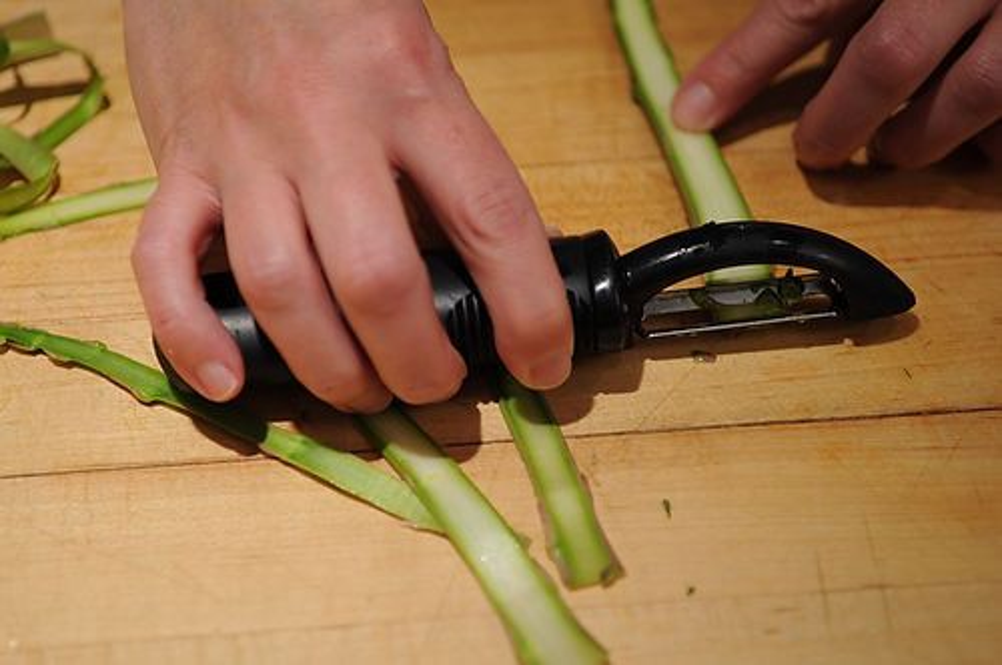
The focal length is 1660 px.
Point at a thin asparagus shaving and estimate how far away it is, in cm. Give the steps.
Pixel: (558, 489)
Opposite edges: (508, 373), (598, 583)
Apparent size = sqrt((598 - 508)**2 + (583 - 373)**2) = 228 px
Physical size ~ 5.5 cm
Distance from the camera = focal length * physical size / apparent size = 1660 * 5.5 / 228 = 40.0 cm
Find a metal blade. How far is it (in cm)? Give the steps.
Pixel: (738, 307)
Opposite edges: (640, 321), (836, 293)
Apparent size = sqrt((836 - 640)**2 + (321 - 293)**2) = 198 px
Physical size ~ 5.1 cm
Distance from the camera = focal length * physical size / apparent size = 1660 * 5.1 / 198 = 42.8 cm
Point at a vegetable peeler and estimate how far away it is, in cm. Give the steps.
Pixel: (640, 293)
Opposite edges: (165, 359), (892, 275)
Apparent size = sqrt((892 - 165)**2 + (359 - 275)**2) = 732 px
Physical size ~ 17.9 cm
Distance from the camera = focal length * physical size / apparent size = 1660 * 17.9 / 732 = 40.6 cm
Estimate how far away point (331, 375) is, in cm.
38.8
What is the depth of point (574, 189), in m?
0.476
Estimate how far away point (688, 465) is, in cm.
40.4
